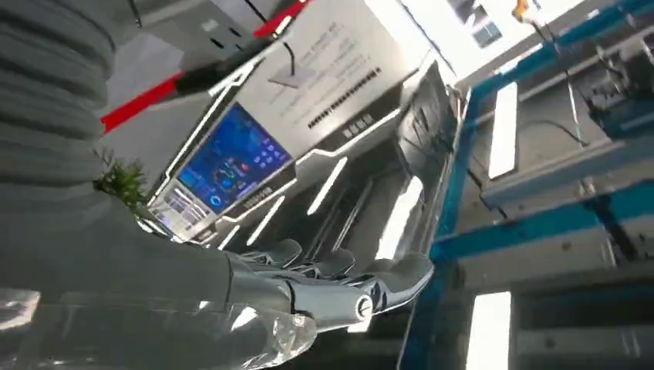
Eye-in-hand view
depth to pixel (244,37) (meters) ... 1.079
